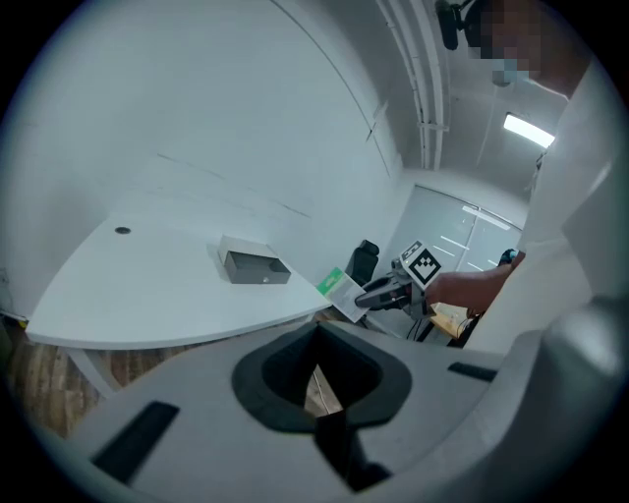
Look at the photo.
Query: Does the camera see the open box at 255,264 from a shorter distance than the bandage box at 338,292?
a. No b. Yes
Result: a
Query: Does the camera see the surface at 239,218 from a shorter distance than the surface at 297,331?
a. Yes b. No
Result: b
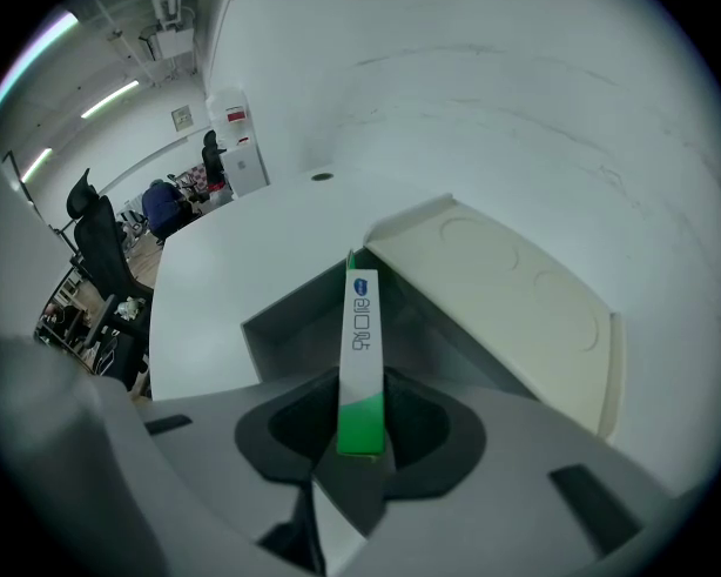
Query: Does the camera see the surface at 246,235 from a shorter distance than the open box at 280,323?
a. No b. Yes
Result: a
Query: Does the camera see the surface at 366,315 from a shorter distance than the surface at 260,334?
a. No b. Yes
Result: b
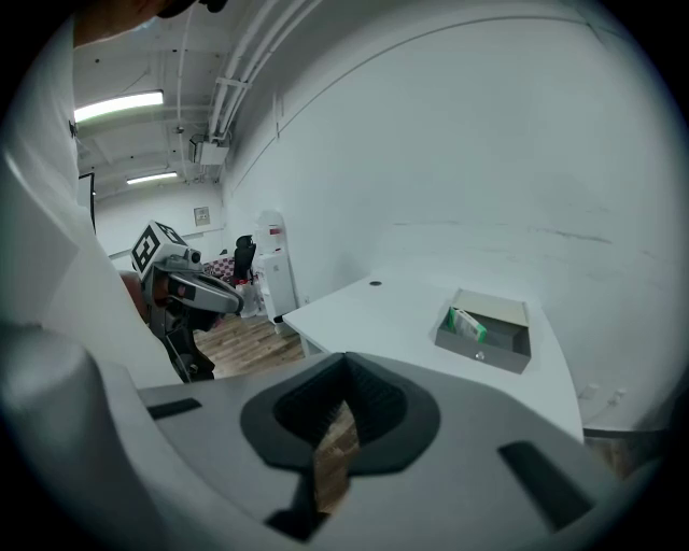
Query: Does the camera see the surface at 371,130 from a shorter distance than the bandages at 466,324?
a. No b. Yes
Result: a
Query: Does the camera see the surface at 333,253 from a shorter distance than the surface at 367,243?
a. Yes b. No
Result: b
